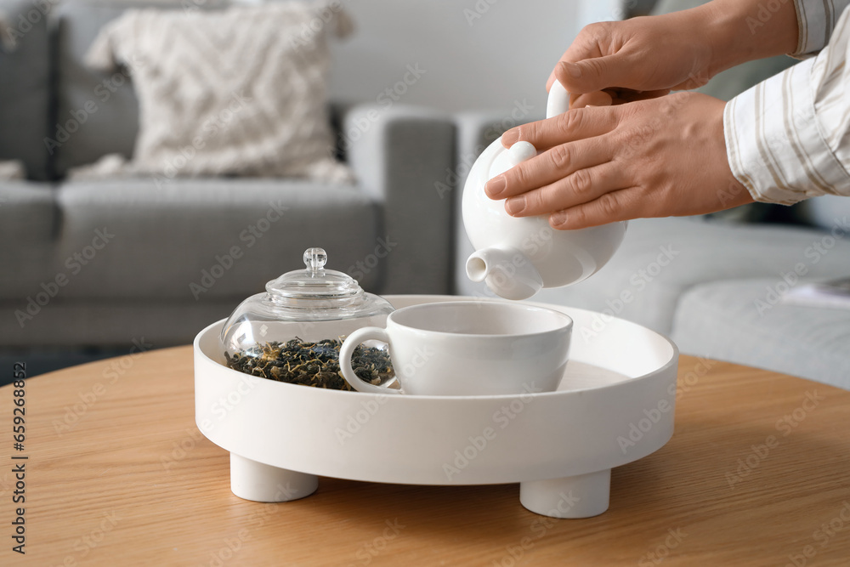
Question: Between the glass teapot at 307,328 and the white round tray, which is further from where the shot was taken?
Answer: glass teapot

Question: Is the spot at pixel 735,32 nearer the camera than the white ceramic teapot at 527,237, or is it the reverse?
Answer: white ceramic teapot at 527,237

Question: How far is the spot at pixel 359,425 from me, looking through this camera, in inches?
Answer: 27.0

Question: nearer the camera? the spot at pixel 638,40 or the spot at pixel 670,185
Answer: spot at pixel 670,185

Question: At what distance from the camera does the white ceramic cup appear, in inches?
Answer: 28.5

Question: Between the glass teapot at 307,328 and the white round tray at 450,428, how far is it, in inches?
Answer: 6.4

